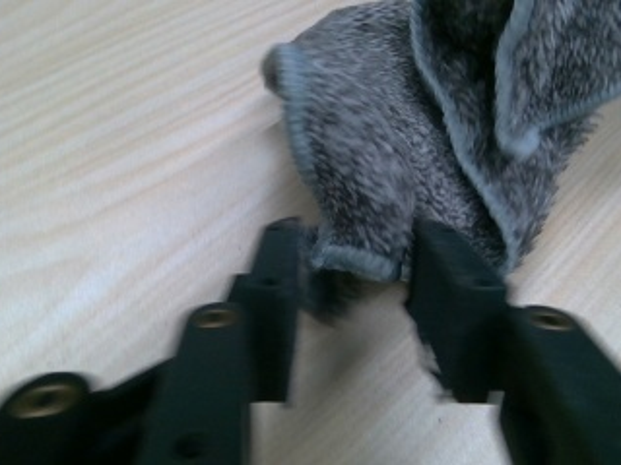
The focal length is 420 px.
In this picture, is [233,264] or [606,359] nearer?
[606,359]

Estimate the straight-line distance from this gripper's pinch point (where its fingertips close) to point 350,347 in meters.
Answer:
0.032

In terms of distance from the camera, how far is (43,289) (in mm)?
128

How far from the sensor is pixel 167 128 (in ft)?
0.527

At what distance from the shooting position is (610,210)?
0.161 metres

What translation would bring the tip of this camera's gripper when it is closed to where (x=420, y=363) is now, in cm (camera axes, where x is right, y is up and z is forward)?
(2.0, -3.3, 1.4)

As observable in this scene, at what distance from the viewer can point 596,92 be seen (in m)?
0.099

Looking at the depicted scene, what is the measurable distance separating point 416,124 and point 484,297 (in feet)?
0.184

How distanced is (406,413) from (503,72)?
9.4 cm

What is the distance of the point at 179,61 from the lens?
17.8 centimetres

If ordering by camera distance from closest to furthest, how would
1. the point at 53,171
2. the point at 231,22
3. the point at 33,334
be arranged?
the point at 33,334
the point at 53,171
the point at 231,22

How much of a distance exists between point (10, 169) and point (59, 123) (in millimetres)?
24

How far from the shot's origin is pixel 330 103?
9.5cm

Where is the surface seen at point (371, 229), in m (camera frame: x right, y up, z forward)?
(0.014, 0.001, 0.096)

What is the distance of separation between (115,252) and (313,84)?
85 millimetres

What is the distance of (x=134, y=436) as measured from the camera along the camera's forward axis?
0.063 meters

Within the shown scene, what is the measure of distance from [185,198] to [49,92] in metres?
0.074

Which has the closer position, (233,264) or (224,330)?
(224,330)

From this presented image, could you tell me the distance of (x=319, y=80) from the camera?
96 mm

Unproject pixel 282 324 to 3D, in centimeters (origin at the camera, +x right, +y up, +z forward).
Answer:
(-0.5, -1.7, 7.6)

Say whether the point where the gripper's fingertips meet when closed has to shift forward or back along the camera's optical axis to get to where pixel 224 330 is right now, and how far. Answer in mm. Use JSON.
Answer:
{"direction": "back", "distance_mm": 44}

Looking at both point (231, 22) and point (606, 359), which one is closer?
point (606, 359)

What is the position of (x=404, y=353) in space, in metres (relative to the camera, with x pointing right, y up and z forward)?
(0.029, -0.037, 0.128)

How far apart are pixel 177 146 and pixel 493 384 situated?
131mm

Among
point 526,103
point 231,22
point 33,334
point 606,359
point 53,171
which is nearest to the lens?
point 606,359

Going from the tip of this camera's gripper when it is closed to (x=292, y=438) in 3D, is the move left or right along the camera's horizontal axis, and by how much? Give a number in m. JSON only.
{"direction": "left", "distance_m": 0.018}

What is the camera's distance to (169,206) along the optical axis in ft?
0.476
